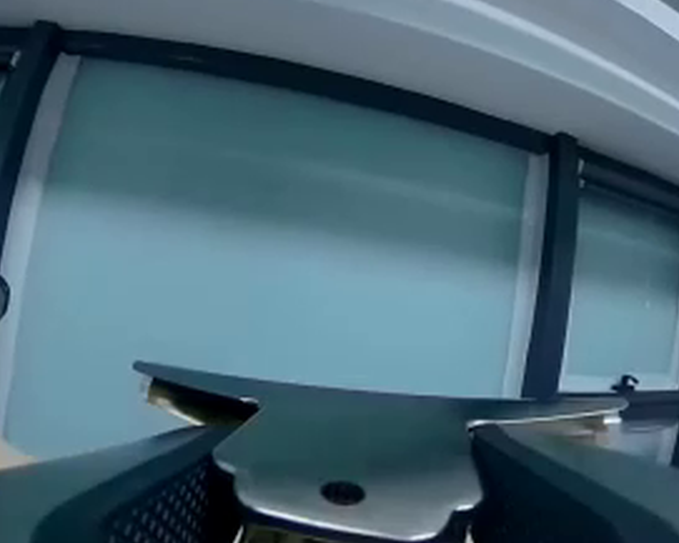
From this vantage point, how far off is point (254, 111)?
Roughly 1.015 m.
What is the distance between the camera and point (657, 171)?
Roughly 1.102 m.
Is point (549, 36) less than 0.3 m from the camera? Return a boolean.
False
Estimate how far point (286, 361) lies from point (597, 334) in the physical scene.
Roughly 1.057 m.
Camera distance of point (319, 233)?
Roughly 1.038 m.
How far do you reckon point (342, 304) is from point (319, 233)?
Roughly 0.203 m.
